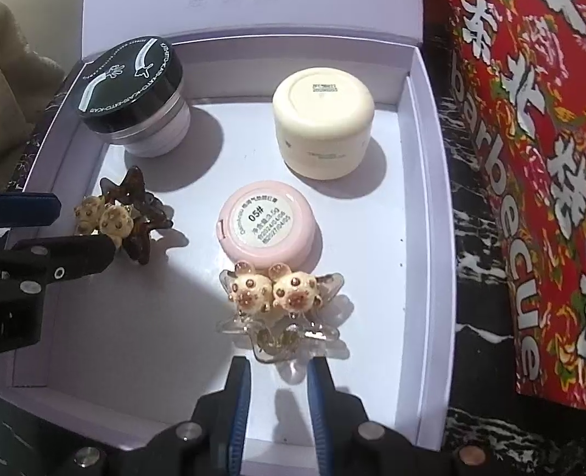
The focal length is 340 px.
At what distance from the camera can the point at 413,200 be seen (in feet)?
0.572

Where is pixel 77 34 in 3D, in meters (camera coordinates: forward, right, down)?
(0.421, -0.364, -0.373)

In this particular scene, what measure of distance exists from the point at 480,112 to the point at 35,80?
2.017 feet

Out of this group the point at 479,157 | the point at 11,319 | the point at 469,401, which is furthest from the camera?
the point at 479,157

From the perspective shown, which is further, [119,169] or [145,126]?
[119,169]

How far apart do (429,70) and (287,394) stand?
0.258 meters

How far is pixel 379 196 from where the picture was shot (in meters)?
0.192

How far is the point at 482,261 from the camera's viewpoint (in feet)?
0.591

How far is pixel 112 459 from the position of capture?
0.199 feet

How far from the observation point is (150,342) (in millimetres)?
169

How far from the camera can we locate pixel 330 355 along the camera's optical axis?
0.163 metres

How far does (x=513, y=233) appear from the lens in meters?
0.161

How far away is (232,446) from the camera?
2.87 inches

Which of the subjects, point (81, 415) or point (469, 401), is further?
point (469, 401)

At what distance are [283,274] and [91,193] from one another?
0.522 ft

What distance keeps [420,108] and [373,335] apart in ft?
0.413

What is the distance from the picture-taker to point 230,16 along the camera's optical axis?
0.550 feet

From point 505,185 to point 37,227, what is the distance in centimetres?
27.4

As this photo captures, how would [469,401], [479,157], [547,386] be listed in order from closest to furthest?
[547,386] → [469,401] → [479,157]

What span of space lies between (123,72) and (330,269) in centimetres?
16.1

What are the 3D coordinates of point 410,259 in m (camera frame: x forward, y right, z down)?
(0.171, 0.062, 0.010)

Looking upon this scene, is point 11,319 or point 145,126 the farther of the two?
point 145,126

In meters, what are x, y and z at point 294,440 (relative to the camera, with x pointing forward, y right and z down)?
(0.148, 0.002, 0.101)
